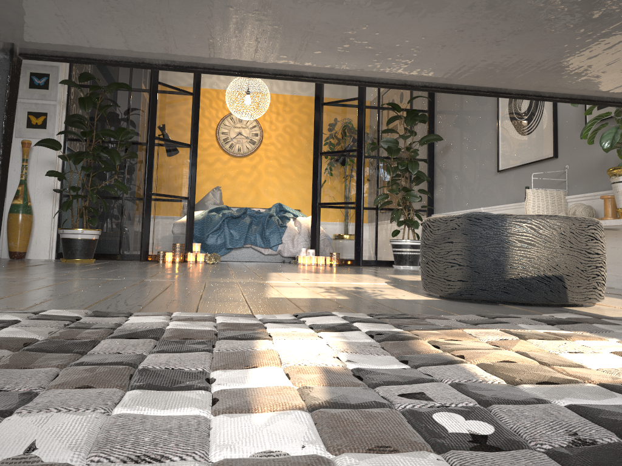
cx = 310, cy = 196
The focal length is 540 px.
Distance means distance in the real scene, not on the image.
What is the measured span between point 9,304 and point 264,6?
1404 mm

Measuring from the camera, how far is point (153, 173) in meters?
5.21

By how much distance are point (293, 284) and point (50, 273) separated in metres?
1.40

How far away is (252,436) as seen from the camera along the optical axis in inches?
19.5

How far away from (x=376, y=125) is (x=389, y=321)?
4936 mm

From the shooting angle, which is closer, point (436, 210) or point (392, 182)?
point (392, 182)

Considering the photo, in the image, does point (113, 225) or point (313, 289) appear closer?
point (313, 289)

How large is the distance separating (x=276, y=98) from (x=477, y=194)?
4415 millimetres

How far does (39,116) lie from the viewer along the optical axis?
5314 millimetres

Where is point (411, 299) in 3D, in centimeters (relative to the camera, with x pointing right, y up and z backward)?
(40, -41, -213)

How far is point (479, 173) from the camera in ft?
16.6

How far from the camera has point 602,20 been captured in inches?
23.6

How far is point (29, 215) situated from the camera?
499 centimetres

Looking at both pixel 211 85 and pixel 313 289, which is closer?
pixel 313 289

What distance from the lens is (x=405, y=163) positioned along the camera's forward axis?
18.0 feet

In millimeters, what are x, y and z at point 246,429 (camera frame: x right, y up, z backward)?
(-62, -222, -511)

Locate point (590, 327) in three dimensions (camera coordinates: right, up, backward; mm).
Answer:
(673, -316, -1295)

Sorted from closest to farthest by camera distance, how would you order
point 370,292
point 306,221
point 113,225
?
point 370,292
point 113,225
point 306,221

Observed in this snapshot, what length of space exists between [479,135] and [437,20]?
472 centimetres

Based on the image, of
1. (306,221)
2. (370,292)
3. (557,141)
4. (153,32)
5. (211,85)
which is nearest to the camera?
(153,32)

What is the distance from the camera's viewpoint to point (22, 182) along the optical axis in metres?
5.02

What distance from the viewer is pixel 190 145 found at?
18.5 ft

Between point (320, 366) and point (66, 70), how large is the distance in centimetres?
556
